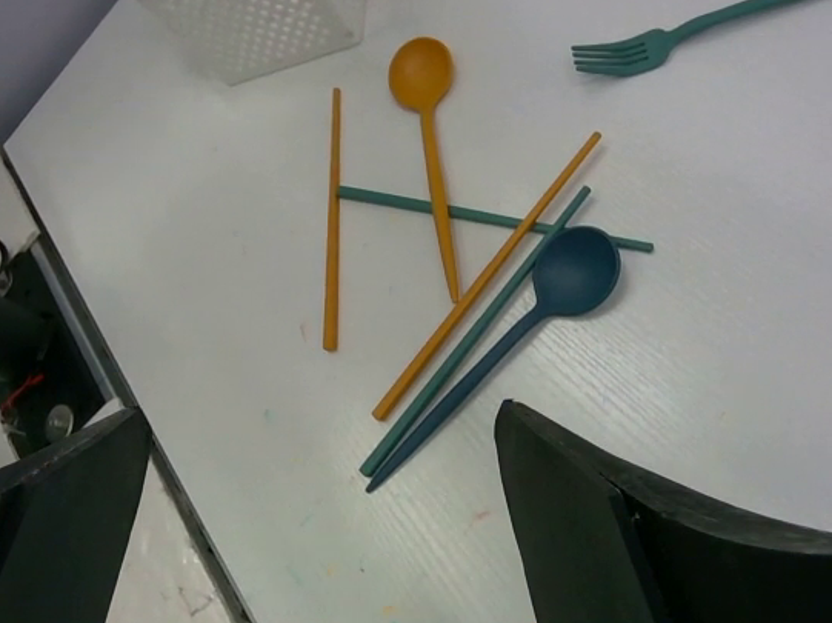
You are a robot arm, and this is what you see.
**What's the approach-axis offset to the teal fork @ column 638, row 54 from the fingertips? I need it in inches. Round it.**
about 9 in

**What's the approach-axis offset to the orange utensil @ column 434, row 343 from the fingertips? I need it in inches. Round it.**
about 5 in

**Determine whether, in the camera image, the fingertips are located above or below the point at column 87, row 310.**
below

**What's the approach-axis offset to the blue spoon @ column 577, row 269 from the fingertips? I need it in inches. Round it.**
about 5 in

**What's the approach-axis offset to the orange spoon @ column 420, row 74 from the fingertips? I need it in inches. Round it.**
about 11 in

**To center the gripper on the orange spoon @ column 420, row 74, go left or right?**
right

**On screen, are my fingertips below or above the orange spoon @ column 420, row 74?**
below

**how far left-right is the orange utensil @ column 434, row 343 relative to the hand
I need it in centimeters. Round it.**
right: 5 cm

